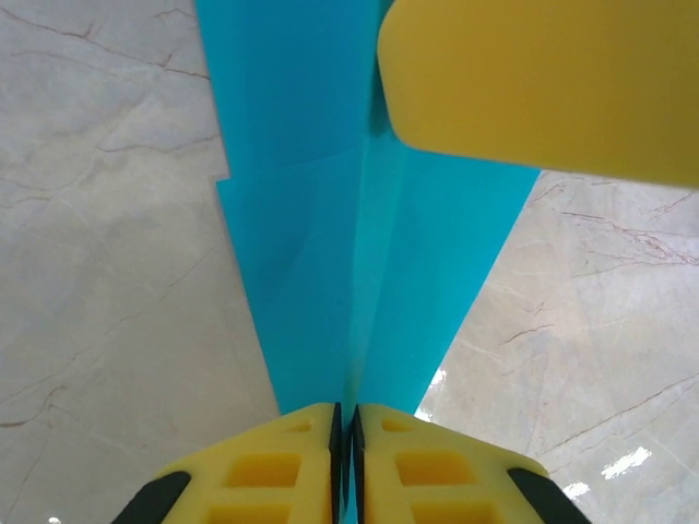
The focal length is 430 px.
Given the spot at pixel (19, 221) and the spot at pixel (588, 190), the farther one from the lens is the spot at pixel (588, 190).
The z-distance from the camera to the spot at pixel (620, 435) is fourteen centimetres.
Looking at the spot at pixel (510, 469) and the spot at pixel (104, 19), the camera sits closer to the spot at pixel (510, 469).
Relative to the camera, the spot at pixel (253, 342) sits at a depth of ten centimetres.
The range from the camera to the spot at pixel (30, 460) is eight centimetres.
